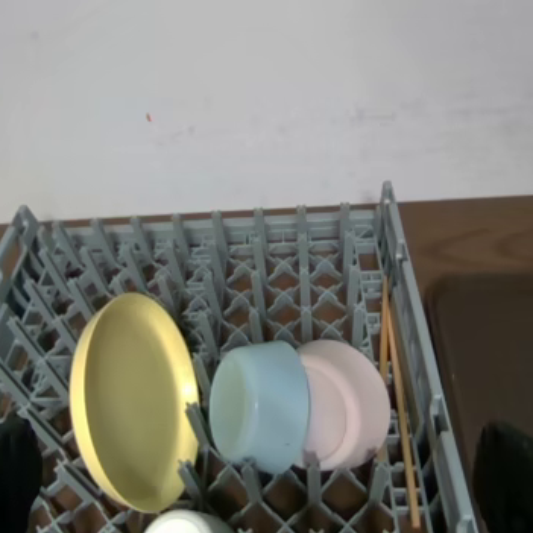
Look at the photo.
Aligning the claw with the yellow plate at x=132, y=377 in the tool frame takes 10.6 cm to the left and 20.8 cm down.
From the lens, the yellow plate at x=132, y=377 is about 44.6 cm away.
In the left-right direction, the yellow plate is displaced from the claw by 10.6 cm to the left.
